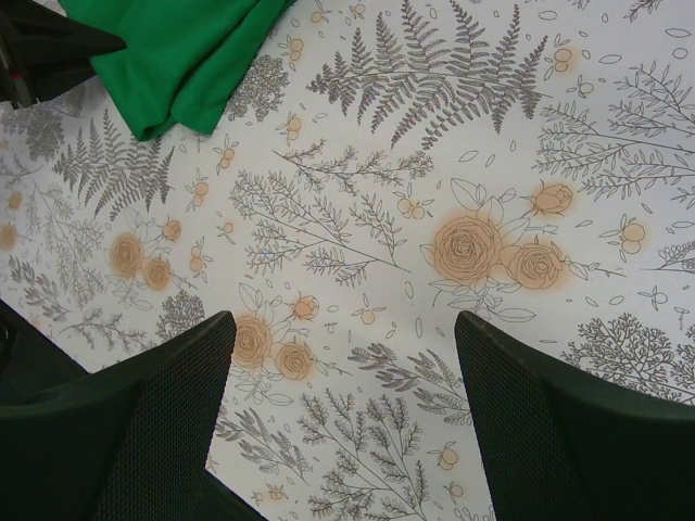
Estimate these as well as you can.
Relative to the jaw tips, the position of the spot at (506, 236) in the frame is higher.
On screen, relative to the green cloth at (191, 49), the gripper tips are lower.
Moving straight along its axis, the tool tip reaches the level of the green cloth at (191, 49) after 25 centimetres.
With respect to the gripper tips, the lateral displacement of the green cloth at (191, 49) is 12 centimetres left.
